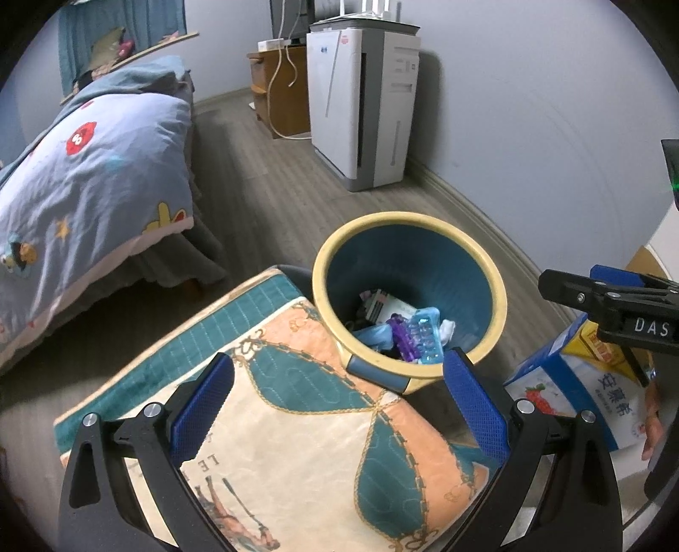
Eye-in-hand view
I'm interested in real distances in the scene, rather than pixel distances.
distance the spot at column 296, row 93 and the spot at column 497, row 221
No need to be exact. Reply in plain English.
Measured in 3D, the distance from the spot at column 296, row 93 to the spot at column 497, row 221 is 106 cm.
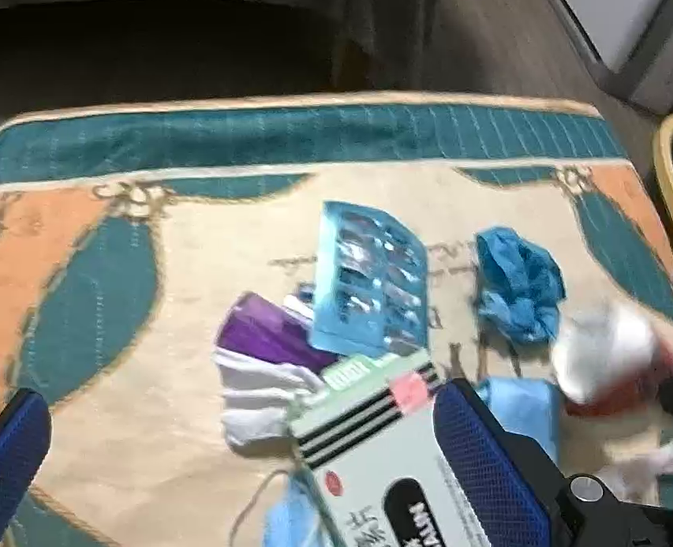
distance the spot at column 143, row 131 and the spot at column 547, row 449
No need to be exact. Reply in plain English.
Measured in 3D, the distance from the spot at column 143, row 131 to the spot at column 547, row 449 is 30 cm.
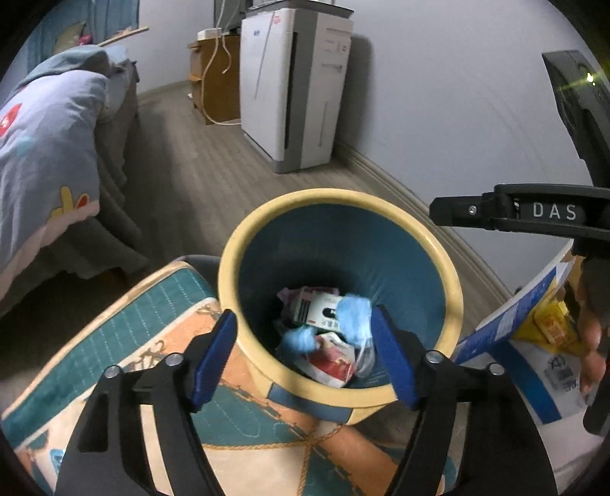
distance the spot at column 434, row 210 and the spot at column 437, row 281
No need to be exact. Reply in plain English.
Measured in 3D, the distance from the spot at column 434, row 210 to the spot at column 437, row 281 is 15 cm.
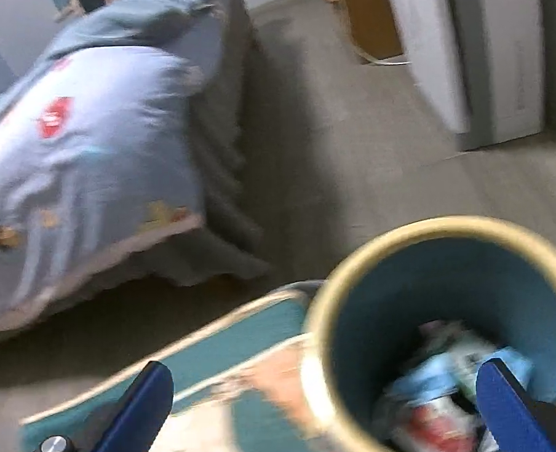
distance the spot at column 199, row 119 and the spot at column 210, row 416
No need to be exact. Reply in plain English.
Measured in 3D, the distance from the spot at column 199, row 119 to the spot at column 210, row 416 is 57 cm.
